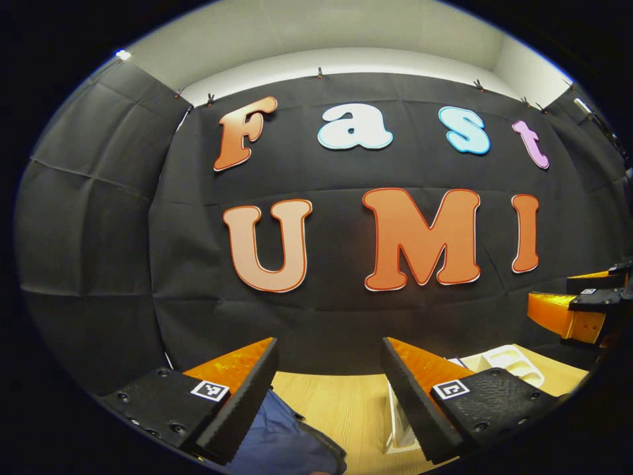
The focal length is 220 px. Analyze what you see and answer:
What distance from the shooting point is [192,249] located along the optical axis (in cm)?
65.8

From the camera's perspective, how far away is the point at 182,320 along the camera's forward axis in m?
0.630

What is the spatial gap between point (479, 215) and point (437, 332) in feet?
1.423

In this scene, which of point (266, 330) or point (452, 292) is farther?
point (266, 330)

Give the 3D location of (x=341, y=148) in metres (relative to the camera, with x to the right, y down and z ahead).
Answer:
(0.073, -0.307, 0.587)

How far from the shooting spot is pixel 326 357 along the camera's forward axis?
609mm

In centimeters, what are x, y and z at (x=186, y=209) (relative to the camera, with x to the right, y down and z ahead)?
(-47.4, -11.7, 65.6)

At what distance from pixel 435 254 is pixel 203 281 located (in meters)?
0.771

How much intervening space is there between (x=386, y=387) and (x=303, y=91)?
123.8 centimetres

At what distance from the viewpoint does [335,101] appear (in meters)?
0.606

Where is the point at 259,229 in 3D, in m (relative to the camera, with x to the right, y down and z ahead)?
(-0.179, -0.027, 0.645)

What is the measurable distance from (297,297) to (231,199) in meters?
0.427

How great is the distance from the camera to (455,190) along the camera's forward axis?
0.518 meters

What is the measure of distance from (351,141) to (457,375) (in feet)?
2.173

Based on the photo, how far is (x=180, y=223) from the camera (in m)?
0.639

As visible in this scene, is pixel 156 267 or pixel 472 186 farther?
pixel 156 267

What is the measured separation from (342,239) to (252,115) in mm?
649

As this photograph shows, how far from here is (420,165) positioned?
0.542 metres

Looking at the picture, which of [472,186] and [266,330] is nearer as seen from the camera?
[472,186]

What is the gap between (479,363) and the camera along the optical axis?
1.000 ft

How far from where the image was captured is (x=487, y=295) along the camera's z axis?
486 mm
